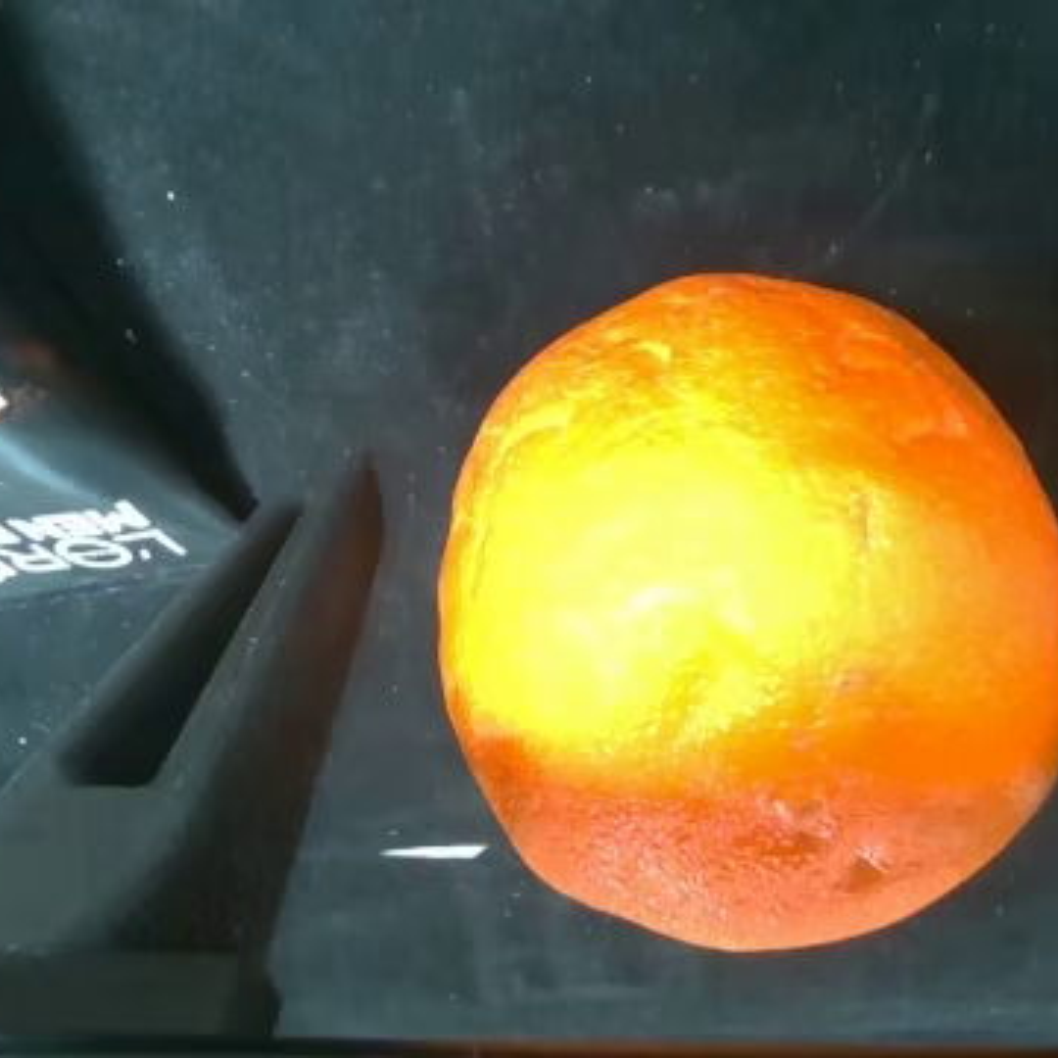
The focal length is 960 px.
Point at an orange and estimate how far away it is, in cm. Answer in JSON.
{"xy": [762, 648], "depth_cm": 7.9}
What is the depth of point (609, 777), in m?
0.084
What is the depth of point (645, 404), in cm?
8.8
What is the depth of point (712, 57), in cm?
11.6
